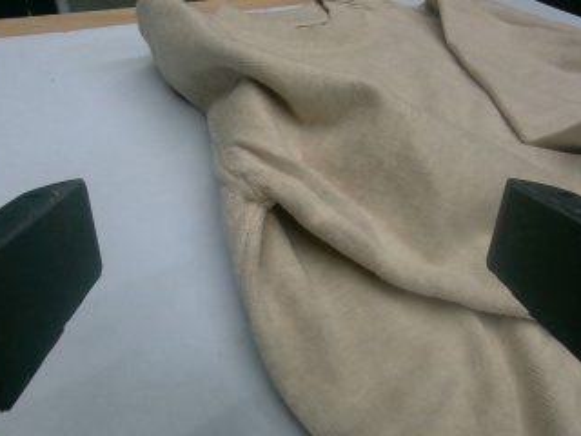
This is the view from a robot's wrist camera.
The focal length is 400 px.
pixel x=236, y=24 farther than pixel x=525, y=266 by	26 centimeters
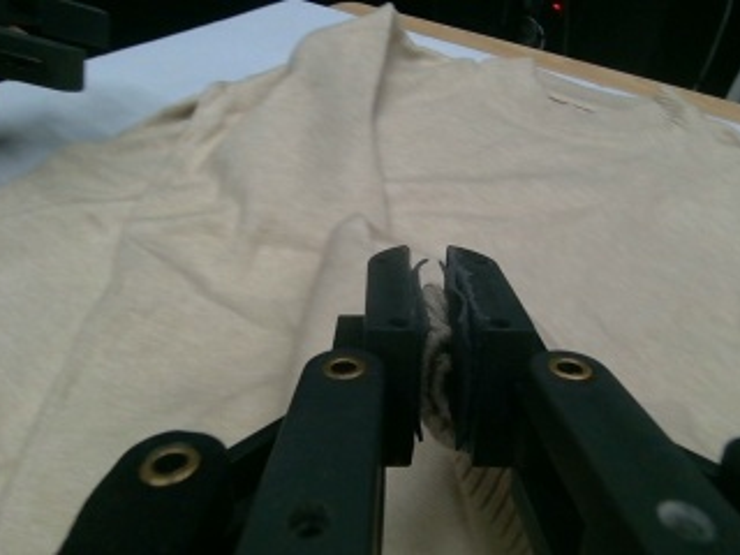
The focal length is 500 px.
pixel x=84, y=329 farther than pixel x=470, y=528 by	7 centimeters
